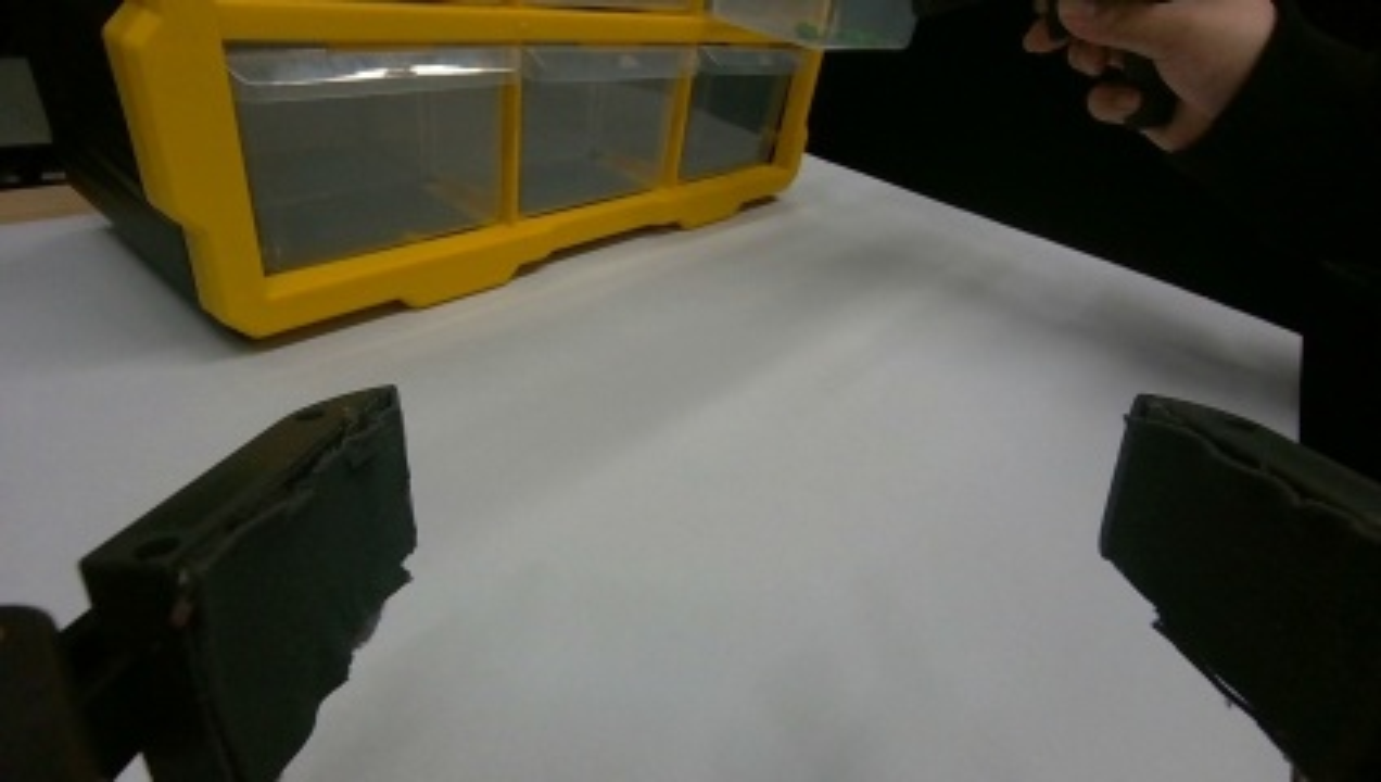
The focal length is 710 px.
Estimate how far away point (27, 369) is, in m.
0.238
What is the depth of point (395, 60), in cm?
25.8
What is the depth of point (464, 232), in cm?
32.9
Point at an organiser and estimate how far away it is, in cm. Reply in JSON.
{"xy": [164, 164], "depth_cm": 21.6}
